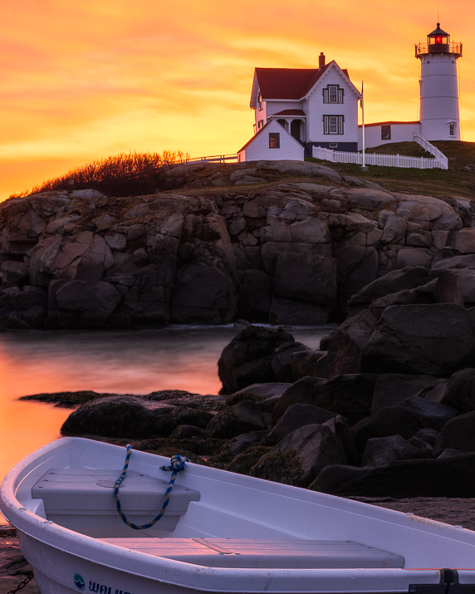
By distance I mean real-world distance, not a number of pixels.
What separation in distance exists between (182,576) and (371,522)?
188 cm

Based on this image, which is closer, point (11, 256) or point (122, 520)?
point (122, 520)

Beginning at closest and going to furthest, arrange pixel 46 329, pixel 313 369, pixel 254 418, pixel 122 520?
pixel 122 520
pixel 254 418
pixel 313 369
pixel 46 329

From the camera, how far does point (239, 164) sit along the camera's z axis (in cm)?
5125

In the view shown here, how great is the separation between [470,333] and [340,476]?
588 centimetres

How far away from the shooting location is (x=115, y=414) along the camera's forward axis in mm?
14953

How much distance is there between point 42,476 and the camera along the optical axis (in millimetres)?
7072

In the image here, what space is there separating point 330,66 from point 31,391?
3684 cm

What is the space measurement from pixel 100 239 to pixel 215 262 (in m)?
4.86

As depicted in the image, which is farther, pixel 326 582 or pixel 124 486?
pixel 124 486

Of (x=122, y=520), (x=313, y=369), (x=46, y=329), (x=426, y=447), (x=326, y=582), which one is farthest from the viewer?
(x=46, y=329)

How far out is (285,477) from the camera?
9.96 m

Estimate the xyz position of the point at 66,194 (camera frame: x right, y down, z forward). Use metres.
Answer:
(-8.33, -4.96, 44.70)

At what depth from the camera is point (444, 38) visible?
60.9m

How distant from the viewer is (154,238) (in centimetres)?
3699

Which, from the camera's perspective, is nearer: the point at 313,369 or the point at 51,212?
the point at 313,369

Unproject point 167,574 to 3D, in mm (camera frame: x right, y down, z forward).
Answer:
(-305, 1208, 3954)

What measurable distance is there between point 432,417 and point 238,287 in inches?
1080

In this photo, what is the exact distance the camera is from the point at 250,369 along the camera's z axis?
63.4 feet

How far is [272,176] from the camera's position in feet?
156

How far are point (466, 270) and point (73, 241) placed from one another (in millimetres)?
23892

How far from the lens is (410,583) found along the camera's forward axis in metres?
3.74

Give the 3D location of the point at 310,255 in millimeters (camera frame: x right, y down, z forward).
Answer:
(3049, -1719, 37687)
